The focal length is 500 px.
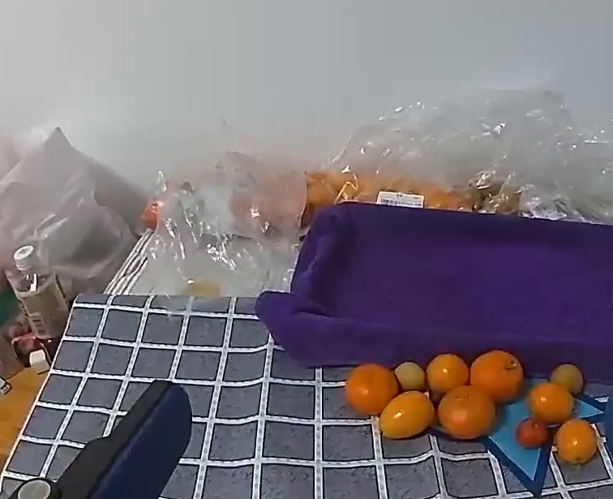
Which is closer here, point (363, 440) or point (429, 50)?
point (363, 440)

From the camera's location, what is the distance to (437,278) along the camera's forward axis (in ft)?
1.625

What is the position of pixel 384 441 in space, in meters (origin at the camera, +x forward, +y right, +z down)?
(0.341, 0.053, 0.140)

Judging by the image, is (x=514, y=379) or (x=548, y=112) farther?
(x=548, y=112)

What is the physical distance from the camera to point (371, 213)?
22.18 inches

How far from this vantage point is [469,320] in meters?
0.437

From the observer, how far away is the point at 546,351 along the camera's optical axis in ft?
1.175

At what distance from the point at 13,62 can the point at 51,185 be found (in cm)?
27.5

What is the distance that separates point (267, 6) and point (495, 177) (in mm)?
371

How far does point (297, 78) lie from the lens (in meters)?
0.640

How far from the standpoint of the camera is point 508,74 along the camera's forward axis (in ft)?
1.935

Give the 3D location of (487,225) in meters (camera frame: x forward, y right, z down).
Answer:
(0.531, 0.201, -0.027)

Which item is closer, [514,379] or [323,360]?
[514,379]

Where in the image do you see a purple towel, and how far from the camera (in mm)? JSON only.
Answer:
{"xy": [473, 297], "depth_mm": 465}

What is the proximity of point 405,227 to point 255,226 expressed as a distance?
0.166 meters

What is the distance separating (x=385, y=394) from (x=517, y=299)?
18.6 centimetres

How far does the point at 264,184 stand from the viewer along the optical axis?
57.5 cm

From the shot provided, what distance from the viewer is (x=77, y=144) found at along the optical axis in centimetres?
73.9
